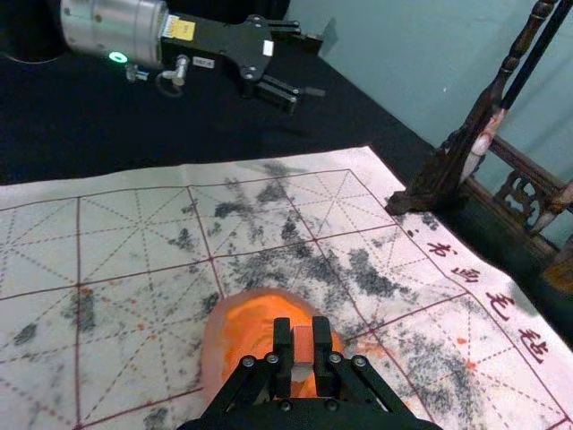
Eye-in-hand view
What's the distance from my viewpoint to pixel x=211, y=139?
Options: 92 cm | 44 cm
44 cm
How far do you reckon pixel x=492, y=236 is from pixel x=211, y=139?
Options: 18 cm | 9 cm | 34 cm
34 cm
the depth at pixel x=492, y=236?
Options: 66 cm | 37 cm
37 cm
Next: pixel x=212, y=310 or pixel x=474, y=276, which is closer to the camera?
Options: pixel x=474, y=276 | pixel x=212, y=310
pixel x=212, y=310
Find the depth of pixel x=59, y=175.
Options: 58 cm | 34 cm
34 cm
Report the point-to-point distance between pixel x=278, y=205 and pixel x=17, y=28.
Options: 17 cm | 26 cm | 41 cm
26 cm
